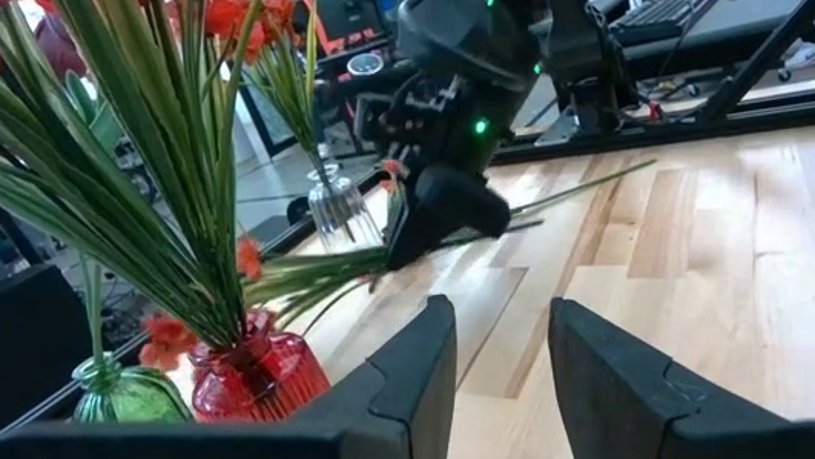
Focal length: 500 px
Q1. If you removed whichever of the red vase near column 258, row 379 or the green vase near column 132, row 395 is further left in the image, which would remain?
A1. The red vase.

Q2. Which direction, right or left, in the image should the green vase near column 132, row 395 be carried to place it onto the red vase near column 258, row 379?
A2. Right.

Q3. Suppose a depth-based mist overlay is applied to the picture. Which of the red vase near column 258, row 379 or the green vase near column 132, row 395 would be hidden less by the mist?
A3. The red vase.

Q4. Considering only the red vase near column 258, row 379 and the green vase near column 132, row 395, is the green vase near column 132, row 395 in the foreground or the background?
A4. The background.

